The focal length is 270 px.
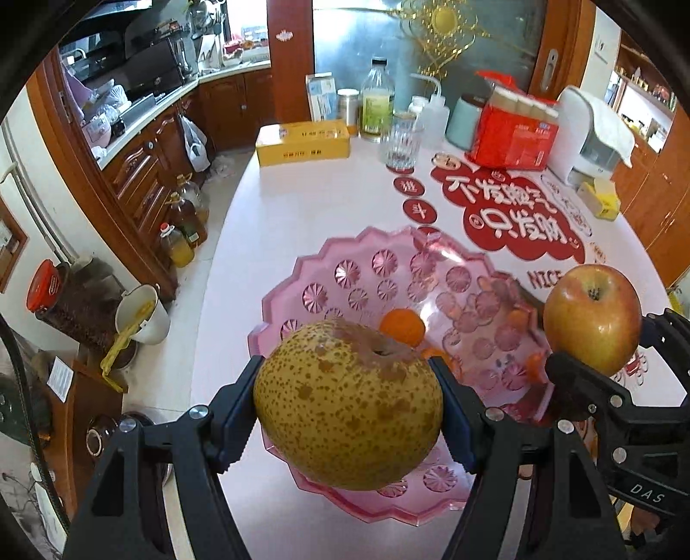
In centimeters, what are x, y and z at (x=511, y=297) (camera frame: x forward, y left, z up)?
(23.5, -17.4, -0.5)

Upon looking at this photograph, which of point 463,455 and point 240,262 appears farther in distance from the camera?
point 240,262

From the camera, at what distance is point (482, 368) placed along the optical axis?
24.1 centimetres

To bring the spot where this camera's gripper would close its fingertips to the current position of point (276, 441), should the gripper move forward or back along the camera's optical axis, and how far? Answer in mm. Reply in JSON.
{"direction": "back", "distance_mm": 54}

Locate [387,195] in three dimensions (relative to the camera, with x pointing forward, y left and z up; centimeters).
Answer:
(41.2, -7.2, 15.9)

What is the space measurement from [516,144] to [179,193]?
150.6cm

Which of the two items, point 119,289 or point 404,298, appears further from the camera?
point 119,289

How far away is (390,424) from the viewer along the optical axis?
0.066m

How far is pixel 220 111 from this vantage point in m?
1.472

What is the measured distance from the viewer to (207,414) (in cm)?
7.1

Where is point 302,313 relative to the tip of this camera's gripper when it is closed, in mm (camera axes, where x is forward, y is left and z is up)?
(116, 38, 15)

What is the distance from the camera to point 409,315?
25.2cm

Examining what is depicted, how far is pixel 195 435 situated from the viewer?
6.0cm

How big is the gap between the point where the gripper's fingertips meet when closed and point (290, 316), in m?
0.118

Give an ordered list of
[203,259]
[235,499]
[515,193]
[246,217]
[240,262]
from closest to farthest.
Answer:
1. [235,499]
2. [240,262]
3. [246,217]
4. [515,193]
5. [203,259]

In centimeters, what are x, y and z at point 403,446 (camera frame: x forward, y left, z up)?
(6.6, -1.7, -4.5)

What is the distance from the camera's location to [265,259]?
33.7 cm

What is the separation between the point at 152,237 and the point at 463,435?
4.545 ft

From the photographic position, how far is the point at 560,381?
94 millimetres

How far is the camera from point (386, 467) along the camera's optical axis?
66 millimetres

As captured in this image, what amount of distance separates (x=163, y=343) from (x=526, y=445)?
52.04 inches

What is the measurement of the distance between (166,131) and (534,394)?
1.746 m

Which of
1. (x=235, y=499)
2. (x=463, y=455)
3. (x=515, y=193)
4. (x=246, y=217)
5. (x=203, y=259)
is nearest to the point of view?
(x=463, y=455)

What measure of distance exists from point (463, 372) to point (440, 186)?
13.29 inches

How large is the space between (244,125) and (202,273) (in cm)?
124.1

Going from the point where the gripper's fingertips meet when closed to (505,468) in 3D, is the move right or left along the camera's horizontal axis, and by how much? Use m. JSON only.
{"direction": "right", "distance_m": 0.042}

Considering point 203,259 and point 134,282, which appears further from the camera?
point 203,259
